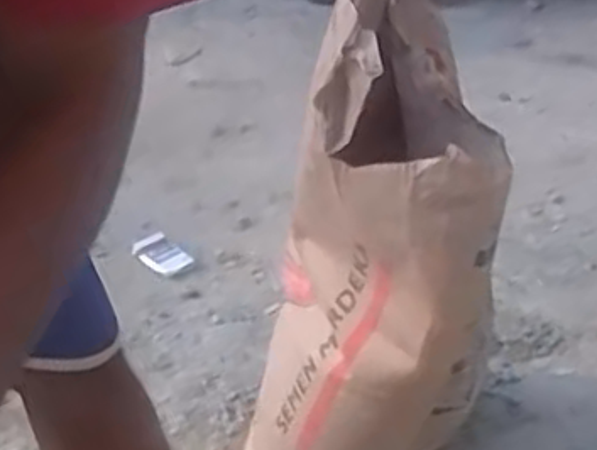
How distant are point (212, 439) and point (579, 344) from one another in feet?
1.80

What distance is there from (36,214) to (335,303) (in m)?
0.66

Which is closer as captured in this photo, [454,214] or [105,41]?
[105,41]

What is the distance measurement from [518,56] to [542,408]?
1.31m

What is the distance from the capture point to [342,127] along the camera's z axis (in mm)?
915

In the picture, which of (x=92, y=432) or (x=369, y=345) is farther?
(x=369, y=345)

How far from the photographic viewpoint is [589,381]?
138.0 cm

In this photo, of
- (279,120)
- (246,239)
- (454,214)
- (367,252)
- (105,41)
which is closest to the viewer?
(105,41)

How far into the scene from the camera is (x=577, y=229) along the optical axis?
5.847ft

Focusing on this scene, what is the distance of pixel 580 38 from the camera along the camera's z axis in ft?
8.18

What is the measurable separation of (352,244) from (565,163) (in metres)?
1.08

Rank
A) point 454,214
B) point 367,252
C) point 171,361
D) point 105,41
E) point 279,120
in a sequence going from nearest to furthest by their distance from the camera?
point 105,41, point 454,214, point 367,252, point 171,361, point 279,120

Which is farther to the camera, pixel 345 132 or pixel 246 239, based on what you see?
pixel 246 239

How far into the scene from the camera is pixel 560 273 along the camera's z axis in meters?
1.67

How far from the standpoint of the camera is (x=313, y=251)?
1.09m

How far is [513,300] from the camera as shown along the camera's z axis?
5.220 ft

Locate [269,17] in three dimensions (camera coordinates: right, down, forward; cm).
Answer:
(-7.4, -53.2, 254.1)

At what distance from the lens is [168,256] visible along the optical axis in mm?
1768

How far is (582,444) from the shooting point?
4.086 feet

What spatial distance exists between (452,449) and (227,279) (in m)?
0.56

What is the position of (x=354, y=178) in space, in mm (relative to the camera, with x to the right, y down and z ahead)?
(52, -44, 943)

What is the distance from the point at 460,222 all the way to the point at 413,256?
0.214 feet

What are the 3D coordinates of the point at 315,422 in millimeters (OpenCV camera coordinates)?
(18, 214, 1099)
